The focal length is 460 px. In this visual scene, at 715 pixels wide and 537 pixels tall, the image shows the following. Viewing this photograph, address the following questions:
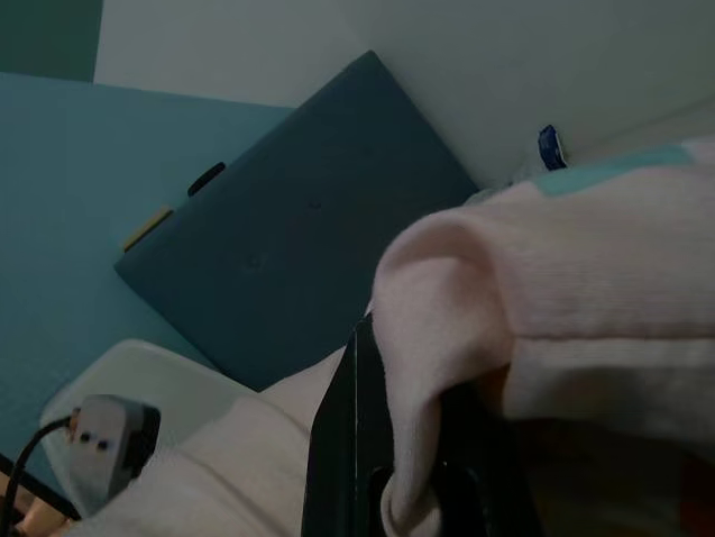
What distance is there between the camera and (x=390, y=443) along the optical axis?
0.213ft

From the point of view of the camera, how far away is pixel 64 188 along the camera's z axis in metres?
0.941

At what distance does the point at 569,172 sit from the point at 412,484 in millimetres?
66

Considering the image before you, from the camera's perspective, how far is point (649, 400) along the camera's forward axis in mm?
65

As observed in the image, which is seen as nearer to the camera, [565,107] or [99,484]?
[99,484]

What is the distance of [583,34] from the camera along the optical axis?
84.7 cm

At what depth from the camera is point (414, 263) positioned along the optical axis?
0.073 metres

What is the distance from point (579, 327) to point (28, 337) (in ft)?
3.645

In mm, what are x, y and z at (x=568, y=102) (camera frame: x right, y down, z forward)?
(446, -350, 955)

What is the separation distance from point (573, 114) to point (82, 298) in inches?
43.72

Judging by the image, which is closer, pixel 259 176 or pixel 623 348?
pixel 623 348

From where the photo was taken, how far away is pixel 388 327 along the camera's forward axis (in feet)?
0.232

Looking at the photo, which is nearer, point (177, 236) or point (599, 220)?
point (599, 220)

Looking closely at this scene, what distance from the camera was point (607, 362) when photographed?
0.063 meters

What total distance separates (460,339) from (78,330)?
1078mm

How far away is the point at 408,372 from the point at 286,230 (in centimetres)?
99.4

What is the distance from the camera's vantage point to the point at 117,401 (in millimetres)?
272

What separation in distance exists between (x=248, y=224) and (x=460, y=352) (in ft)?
3.222

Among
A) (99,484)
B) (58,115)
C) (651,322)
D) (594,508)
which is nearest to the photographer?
(651,322)

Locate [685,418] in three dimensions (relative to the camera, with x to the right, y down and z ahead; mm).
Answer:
(48, 22, 67)

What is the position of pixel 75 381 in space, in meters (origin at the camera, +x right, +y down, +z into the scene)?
(-0.572, 0.229, 0.925)

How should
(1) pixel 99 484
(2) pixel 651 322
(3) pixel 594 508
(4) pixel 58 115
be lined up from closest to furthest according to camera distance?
(2) pixel 651 322 → (3) pixel 594 508 → (1) pixel 99 484 → (4) pixel 58 115

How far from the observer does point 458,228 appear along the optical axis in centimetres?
6.9
